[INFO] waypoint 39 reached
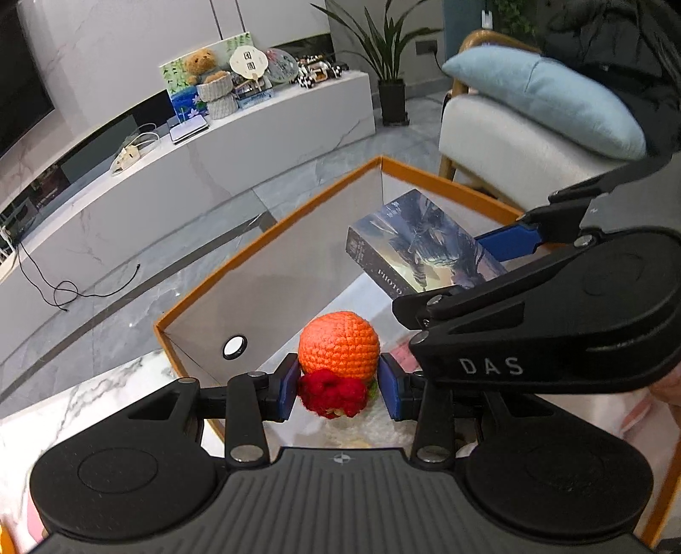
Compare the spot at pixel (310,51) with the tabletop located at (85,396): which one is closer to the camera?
tabletop located at (85,396)

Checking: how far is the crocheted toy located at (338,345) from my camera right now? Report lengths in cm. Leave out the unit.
14.6

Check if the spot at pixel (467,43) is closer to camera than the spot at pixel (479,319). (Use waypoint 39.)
no

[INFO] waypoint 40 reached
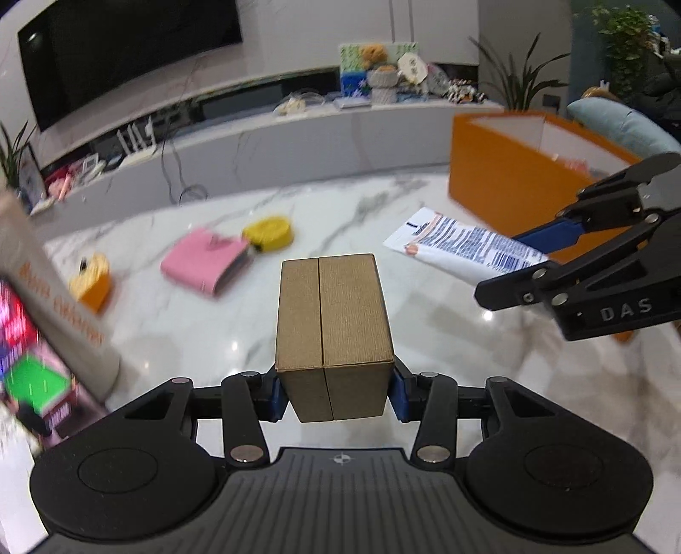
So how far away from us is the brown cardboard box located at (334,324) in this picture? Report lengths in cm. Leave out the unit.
11.9

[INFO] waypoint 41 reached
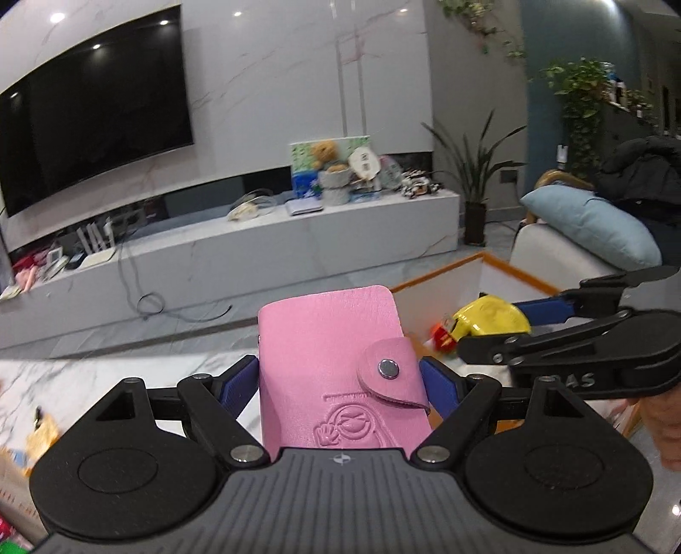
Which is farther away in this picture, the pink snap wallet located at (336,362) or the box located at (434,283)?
box

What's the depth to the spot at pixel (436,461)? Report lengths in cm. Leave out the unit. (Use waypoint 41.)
5.8

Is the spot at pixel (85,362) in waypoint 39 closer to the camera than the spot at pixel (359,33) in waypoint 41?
yes

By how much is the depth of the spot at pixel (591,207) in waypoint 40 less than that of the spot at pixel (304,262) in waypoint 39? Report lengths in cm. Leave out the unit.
10.4

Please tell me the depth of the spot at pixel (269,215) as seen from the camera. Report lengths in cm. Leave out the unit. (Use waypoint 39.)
108.3

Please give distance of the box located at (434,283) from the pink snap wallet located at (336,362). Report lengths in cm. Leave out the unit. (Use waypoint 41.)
29.3

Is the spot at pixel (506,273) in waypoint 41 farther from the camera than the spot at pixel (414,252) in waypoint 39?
yes

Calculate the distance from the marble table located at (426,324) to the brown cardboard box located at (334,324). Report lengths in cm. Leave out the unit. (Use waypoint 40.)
16.6

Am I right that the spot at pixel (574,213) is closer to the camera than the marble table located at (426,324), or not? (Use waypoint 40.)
yes

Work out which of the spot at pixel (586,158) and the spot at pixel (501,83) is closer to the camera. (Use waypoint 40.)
spot at pixel (586,158)

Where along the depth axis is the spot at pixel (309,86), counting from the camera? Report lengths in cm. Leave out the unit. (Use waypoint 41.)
127.4

